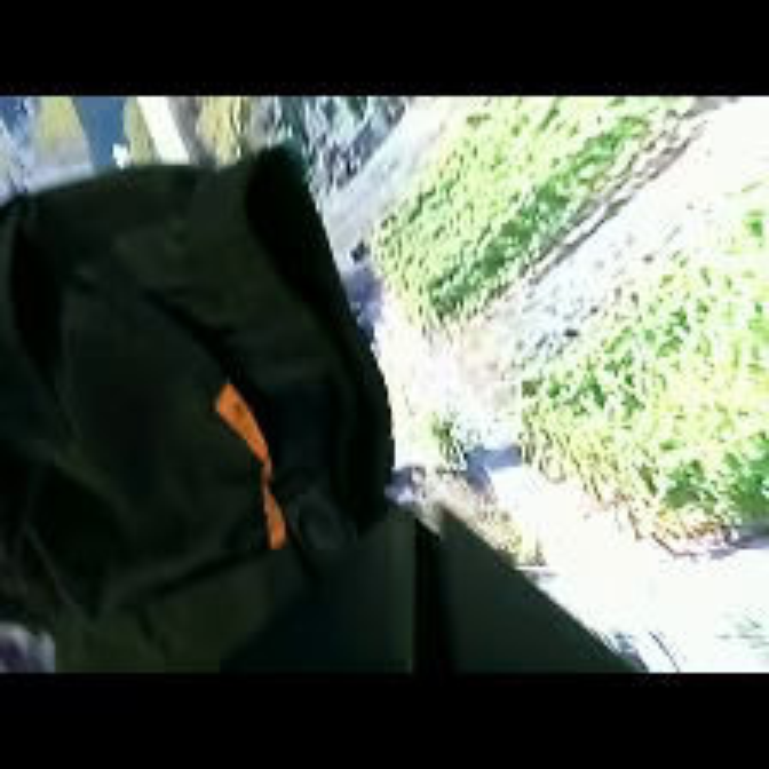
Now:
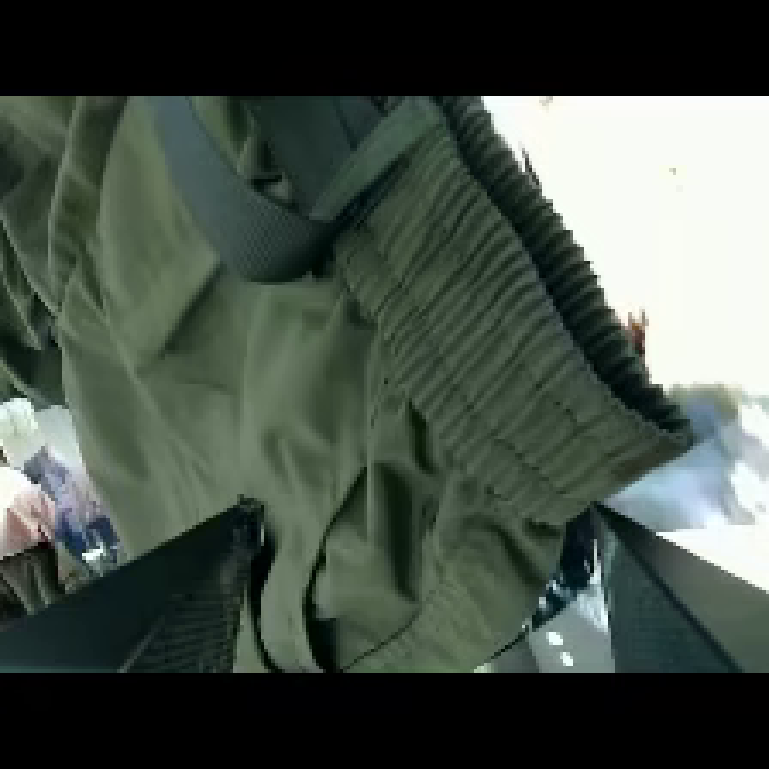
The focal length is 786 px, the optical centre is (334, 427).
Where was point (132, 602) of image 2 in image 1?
on the gripper
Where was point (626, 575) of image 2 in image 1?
on the gripper
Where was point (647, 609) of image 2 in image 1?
on the gripper
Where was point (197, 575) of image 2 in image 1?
on the gripper
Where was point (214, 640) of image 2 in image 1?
on the gripper
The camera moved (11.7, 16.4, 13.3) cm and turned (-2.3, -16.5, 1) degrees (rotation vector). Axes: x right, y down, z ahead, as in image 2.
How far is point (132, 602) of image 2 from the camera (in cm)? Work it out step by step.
Match in image 1: it moves with the camera, so can't triangulate
Depth by eye ≈ 11.7 cm
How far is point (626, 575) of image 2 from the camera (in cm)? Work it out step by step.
Match in image 1: it moves with the camera, so can't triangulate
Depth by eye ≈ 14.3 cm
